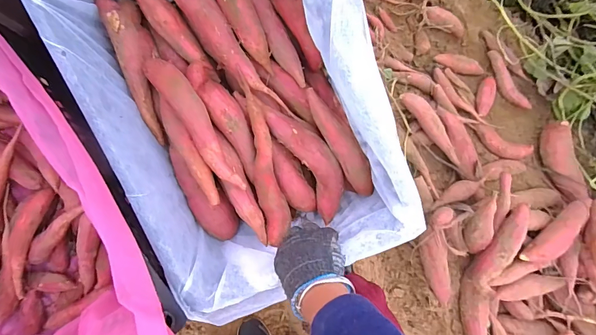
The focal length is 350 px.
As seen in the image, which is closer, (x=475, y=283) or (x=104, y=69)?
(x=104, y=69)

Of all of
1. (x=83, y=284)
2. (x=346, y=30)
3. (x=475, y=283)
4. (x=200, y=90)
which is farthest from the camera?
(x=475, y=283)

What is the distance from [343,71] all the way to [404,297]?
2.439 ft

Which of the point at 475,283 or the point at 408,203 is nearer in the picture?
the point at 408,203

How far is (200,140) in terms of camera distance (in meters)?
0.494

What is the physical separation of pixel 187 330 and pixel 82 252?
41.7 cm

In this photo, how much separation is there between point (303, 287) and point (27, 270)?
52.0cm

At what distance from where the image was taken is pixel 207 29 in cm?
48.5

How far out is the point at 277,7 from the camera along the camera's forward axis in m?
0.517

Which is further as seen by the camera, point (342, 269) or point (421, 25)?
point (421, 25)

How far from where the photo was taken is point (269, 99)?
21.76 inches

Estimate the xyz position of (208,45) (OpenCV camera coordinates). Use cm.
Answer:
(-13.2, -17.9, 50.0)

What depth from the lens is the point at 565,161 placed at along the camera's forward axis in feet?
3.097

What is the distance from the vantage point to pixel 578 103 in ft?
3.228

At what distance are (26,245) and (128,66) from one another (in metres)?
0.341

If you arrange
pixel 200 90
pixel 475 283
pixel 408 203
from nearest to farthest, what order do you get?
pixel 408 203
pixel 200 90
pixel 475 283

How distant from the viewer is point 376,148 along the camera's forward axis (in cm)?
44.2

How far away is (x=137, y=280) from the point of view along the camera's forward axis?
1.398 feet

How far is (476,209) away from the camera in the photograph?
82.6 cm

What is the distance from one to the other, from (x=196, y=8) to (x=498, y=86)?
32.20 inches

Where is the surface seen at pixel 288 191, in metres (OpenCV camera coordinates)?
(-0.018, 0.038, 0.563)

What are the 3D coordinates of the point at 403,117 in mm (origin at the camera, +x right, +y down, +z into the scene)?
(255, -124, 897)

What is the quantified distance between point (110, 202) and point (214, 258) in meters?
0.201
